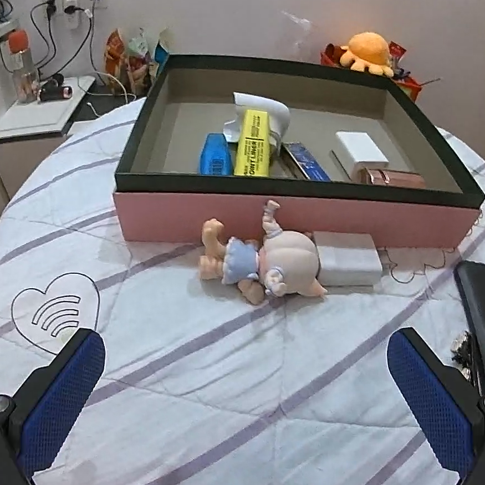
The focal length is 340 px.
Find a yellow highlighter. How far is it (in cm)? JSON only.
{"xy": [254, 143], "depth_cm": 26.6}
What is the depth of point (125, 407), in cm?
16.0
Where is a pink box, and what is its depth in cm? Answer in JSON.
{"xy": [296, 217], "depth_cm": 23.0}
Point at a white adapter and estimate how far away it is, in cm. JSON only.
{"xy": [348, 259], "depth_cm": 22.6}
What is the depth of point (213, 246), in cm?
20.7
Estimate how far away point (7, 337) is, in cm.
17.6
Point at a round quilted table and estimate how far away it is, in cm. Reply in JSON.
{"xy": [229, 367], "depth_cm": 18.4}
